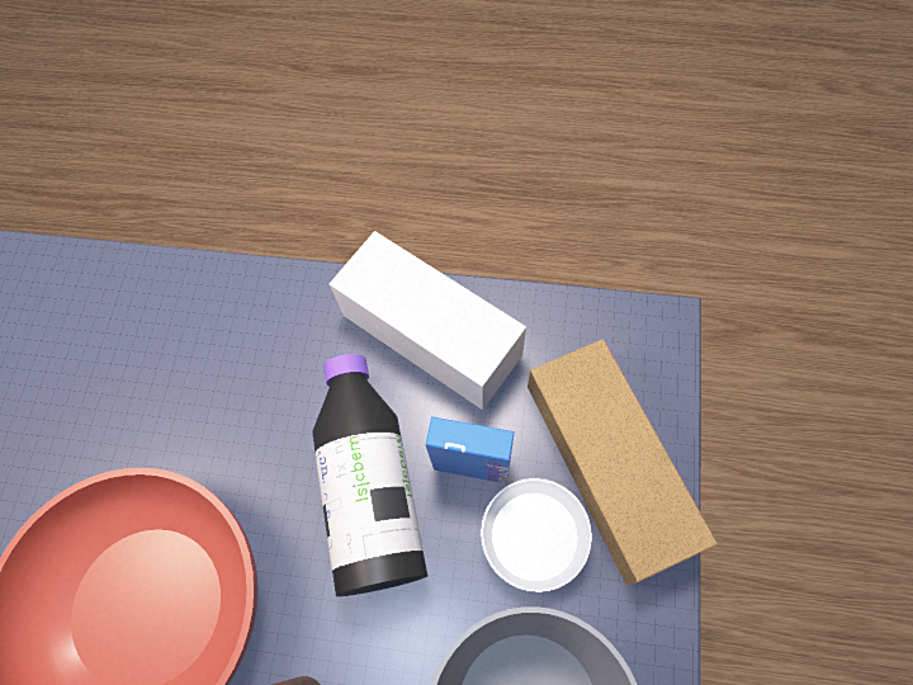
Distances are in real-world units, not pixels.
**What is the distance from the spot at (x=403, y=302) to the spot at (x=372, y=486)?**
13cm.

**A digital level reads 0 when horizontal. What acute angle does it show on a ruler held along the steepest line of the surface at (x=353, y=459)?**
3°.

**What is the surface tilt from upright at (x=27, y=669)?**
40°.

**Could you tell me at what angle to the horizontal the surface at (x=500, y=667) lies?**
0°.

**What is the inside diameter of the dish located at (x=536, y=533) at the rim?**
7cm.

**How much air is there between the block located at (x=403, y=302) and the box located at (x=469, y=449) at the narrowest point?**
3cm.

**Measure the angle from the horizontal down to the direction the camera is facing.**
68°.

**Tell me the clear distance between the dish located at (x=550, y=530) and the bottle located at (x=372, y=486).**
4cm.

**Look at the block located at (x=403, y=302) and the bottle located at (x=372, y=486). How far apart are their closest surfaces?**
2cm.

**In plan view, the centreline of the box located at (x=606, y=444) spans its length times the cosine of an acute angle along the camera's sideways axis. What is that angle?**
67°.

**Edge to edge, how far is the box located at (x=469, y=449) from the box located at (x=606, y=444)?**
3cm.

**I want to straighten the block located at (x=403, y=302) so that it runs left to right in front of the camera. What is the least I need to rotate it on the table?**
36°.

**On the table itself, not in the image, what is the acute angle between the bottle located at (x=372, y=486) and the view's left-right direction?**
78°.

